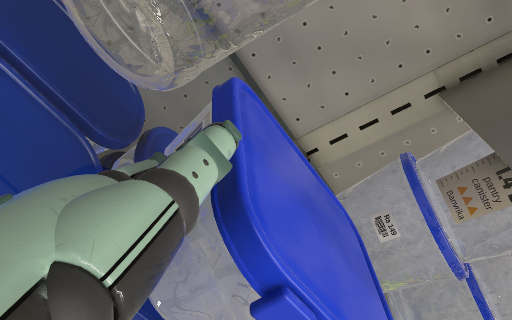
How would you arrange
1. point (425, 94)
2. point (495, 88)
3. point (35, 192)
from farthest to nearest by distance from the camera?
point (425, 94)
point (495, 88)
point (35, 192)

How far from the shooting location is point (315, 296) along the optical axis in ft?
0.553

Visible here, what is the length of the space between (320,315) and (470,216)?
329 mm

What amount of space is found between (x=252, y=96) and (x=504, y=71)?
1.100ft

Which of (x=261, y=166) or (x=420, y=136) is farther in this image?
(x=420, y=136)

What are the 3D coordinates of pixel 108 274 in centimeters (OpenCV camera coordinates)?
(-2.5, 1.9, 7.8)

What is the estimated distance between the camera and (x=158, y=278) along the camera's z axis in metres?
0.092

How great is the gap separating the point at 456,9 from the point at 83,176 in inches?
18.01

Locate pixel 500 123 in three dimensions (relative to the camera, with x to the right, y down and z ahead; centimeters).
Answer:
(22.7, -3.4, 42.7)

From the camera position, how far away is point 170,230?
0.314 feet

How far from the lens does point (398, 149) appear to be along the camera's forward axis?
1.849 feet

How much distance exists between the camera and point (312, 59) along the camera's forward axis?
50.3 centimetres

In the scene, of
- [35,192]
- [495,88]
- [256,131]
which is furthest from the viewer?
[495,88]

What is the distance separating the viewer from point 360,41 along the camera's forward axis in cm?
48.8

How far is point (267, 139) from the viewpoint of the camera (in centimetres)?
24.3

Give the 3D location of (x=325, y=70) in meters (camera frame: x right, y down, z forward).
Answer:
(0.077, -0.099, 0.510)

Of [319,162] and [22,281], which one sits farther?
[319,162]

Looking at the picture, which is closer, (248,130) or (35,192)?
(35,192)

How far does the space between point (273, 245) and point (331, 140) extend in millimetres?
457

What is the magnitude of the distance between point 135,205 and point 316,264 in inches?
4.73

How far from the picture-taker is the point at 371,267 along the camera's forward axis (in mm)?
299

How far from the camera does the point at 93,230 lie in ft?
0.267
